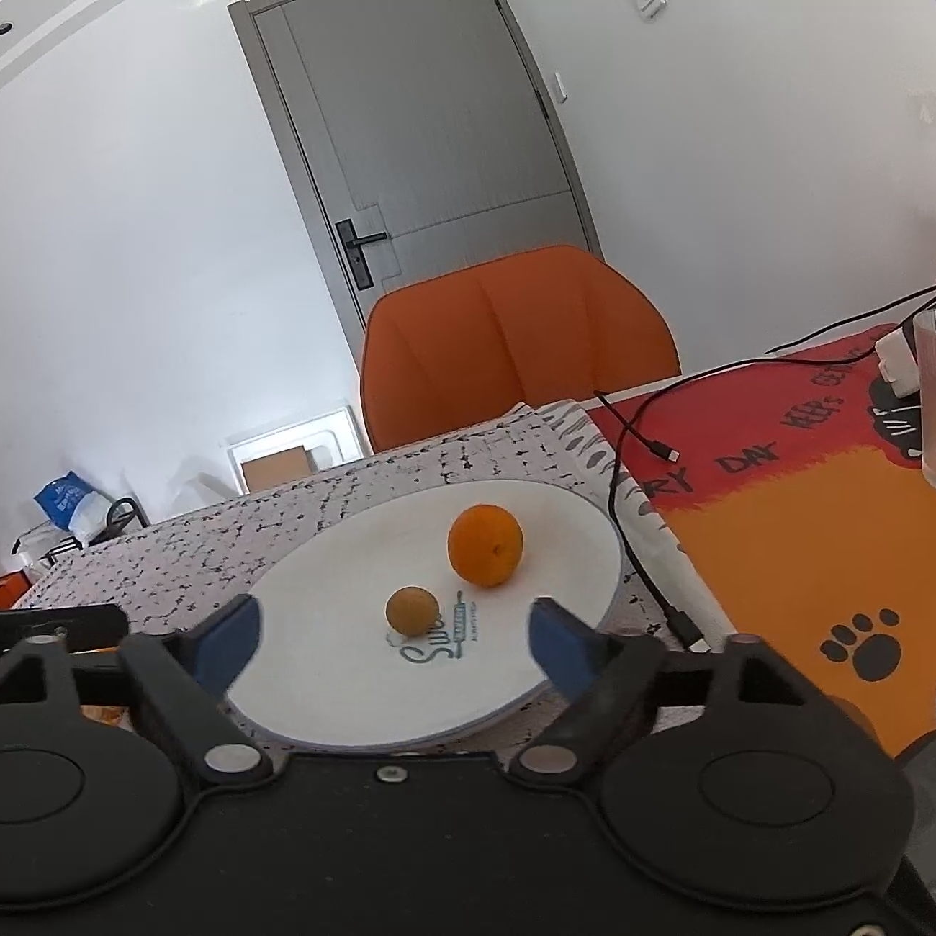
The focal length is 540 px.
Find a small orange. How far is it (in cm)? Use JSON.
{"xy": [486, 541], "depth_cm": 28.6}
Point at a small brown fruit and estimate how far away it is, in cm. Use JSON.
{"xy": [410, 612], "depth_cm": 26.8}
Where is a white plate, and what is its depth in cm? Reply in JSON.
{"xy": [330, 680], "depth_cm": 25.7}
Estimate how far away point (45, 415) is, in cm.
186.0
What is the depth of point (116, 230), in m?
1.59
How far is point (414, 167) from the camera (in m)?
1.50
